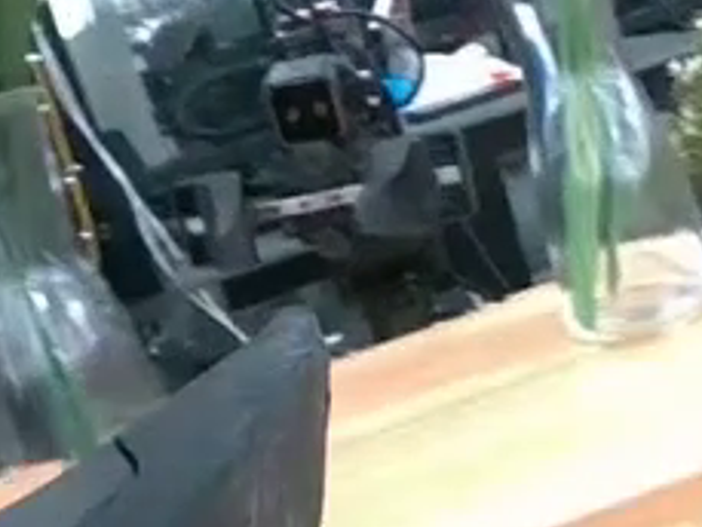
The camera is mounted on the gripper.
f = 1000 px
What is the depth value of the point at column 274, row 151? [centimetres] 63.7 centimetres
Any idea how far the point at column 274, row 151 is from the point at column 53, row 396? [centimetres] 34.3 centimetres
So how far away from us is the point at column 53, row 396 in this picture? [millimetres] 316 millimetres
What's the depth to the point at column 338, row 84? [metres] 0.618 metres
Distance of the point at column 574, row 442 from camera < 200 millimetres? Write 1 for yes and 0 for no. 0
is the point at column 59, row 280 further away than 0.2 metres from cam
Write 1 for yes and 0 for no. 1
